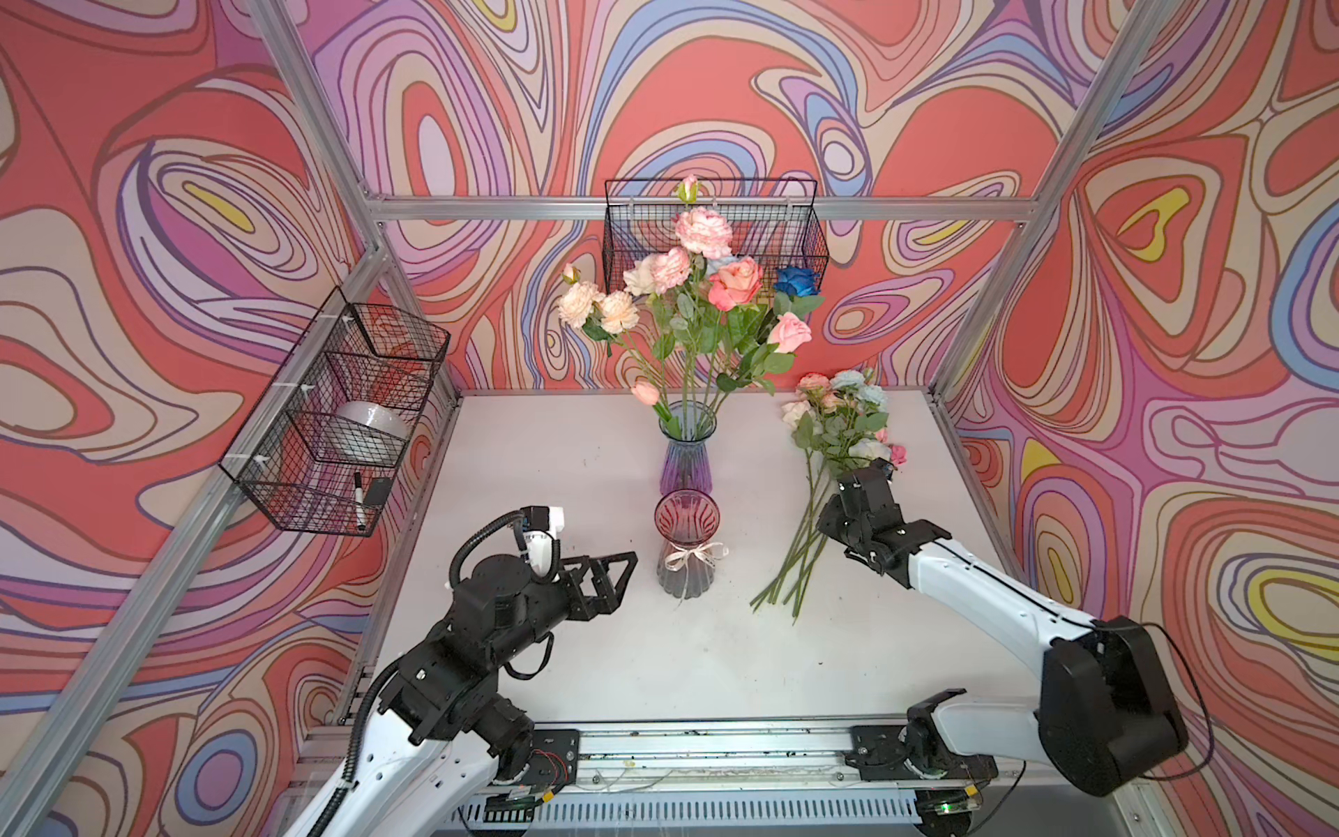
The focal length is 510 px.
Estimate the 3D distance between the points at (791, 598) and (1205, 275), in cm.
72.5
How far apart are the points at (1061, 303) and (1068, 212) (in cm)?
15.9
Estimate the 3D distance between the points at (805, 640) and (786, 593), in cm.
8.7
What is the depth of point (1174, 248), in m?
0.69
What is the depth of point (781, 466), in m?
1.12
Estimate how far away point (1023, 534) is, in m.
0.99
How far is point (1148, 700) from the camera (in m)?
0.43
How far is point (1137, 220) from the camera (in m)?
0.75
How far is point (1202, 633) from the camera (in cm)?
65.3
